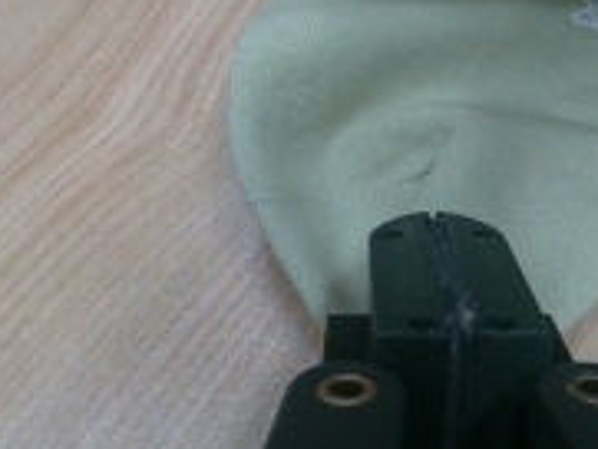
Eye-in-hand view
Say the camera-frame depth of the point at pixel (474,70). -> About 0.12 m.
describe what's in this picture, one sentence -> A closed black gripper sits over a piece of pale green fabric lying on a light wood-grain surface.
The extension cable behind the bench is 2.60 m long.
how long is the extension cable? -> 2.60 m
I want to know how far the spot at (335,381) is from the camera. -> About 0.07 m.
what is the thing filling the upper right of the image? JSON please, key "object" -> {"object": "pale green cloth item"}
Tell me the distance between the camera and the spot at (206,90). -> About 0.14 m.
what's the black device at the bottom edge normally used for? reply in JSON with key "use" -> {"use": "grasping and holding objects"}
